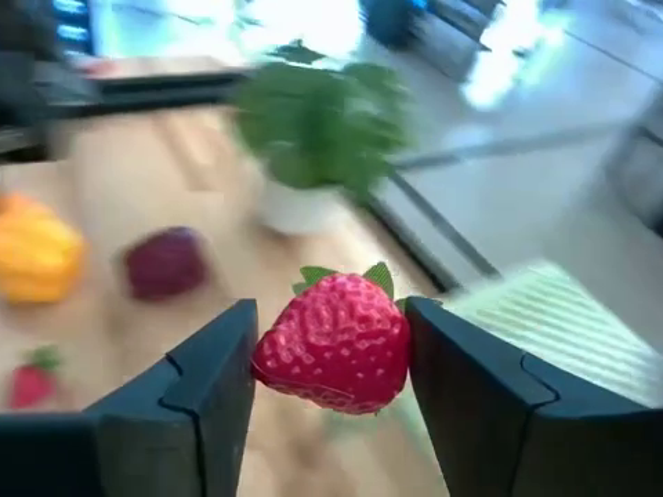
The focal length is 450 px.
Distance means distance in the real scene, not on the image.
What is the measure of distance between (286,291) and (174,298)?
117 millimetres

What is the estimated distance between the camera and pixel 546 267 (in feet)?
1.323

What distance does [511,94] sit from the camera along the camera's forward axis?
3341 millimetres

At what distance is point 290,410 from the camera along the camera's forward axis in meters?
0.396

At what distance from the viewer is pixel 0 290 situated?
0.374m

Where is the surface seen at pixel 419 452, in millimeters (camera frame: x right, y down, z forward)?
(76, 178, 400)

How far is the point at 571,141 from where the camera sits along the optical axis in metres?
3.062

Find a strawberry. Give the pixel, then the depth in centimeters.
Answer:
(334, 341), 9.3 centimeters

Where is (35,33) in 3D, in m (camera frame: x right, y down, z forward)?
(-0.352, -0.255, 0.504)

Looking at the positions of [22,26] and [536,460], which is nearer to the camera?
[536,460]

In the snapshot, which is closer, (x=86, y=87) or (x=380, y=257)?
(x=380, y=257)

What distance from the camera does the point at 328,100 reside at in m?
0.382

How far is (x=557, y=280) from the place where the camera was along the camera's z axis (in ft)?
1.295

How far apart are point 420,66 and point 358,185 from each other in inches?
128.09

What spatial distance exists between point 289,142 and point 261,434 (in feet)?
0.815

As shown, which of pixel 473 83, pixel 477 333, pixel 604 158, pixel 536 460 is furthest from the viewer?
pixel 473 83

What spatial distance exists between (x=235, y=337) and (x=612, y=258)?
252.8 cm

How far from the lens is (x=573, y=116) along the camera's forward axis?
10.855 feet
